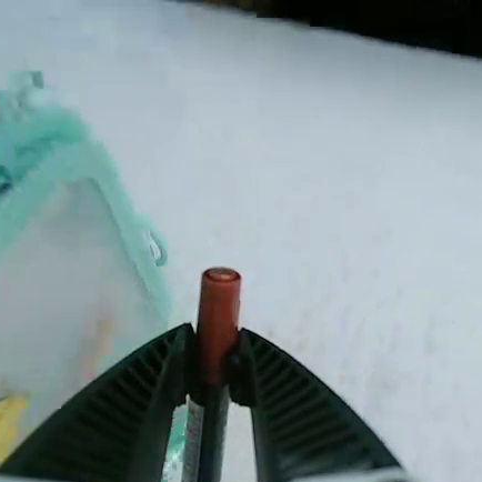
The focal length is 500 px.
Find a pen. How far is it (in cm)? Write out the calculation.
Pixel: (218, 317)
Endpoints: (189, 398), (228, 403)
Size in pixels = sqrt((228 - 189)^2 + (403 - 398)^2) = 39 px
True size: about 1.1 cm
Distance = focal length * true size / size in pixels = 500 * 1.1 / 39 = 14.1 cm
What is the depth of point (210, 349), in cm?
13.2
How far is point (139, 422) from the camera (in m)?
0.10
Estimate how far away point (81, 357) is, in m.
0.30
